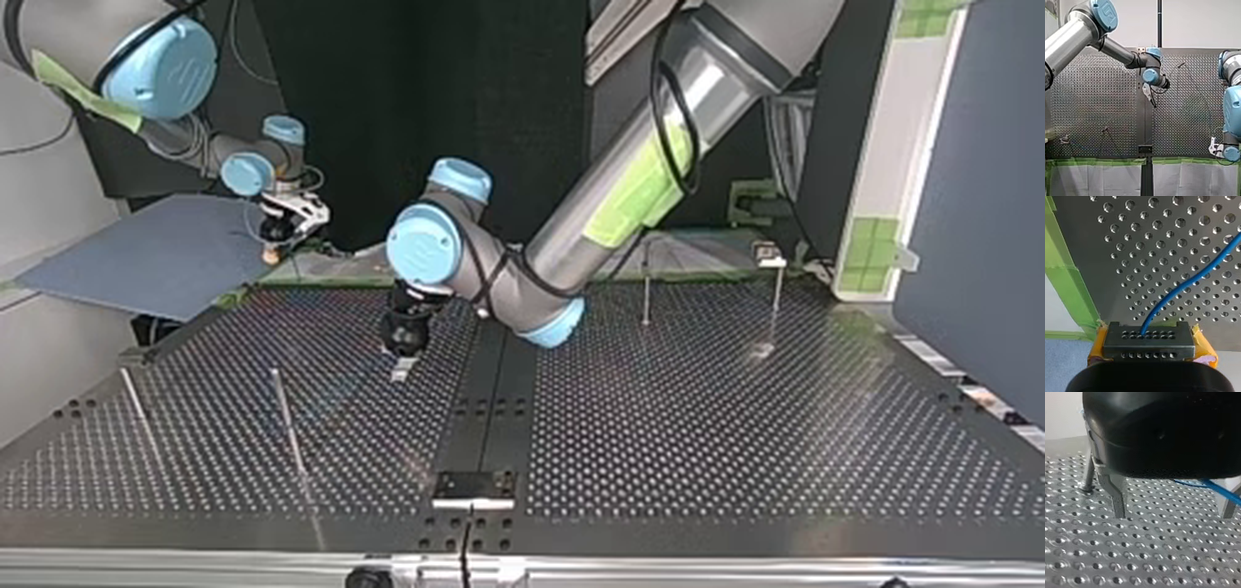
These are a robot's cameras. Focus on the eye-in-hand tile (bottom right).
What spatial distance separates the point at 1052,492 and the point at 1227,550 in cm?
19.8

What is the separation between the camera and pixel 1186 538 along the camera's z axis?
28.3 cm

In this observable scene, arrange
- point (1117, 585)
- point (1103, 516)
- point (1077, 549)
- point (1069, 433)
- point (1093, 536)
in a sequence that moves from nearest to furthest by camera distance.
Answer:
1. point (1117, 585)
2. point (1077, 549)
3. point (1093, 536)
4. point (1103, 516)
5. point (1069, 433)

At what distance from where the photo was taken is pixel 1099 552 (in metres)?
0.226

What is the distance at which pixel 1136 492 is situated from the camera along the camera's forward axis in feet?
1.132

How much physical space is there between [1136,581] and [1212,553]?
0.324 feet

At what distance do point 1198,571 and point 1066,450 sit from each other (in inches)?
10.50

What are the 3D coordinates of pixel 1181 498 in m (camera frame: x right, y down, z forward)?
(0.054, 0.012, 0.369)

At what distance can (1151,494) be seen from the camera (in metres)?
0.353

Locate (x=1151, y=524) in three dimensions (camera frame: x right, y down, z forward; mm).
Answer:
(9, 37, 288)

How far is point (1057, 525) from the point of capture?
242 millimetres

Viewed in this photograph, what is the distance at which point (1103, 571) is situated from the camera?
207 mm

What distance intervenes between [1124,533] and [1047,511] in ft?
0.247

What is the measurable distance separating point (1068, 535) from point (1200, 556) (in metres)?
0.127

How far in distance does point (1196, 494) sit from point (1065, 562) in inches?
9.50

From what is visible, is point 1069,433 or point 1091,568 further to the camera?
point 1069,433

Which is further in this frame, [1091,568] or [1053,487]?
[1053,487]

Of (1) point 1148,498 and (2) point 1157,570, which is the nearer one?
(2) point 1157,570

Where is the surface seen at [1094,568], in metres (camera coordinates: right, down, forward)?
(-0.038, 0.062, 0.211)

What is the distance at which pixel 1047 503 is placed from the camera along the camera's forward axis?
0.890 ft

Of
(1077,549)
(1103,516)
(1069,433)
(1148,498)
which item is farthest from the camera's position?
(1069,433)

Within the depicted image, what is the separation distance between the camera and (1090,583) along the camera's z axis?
0.193 m

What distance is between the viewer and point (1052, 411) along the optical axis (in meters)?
1.570
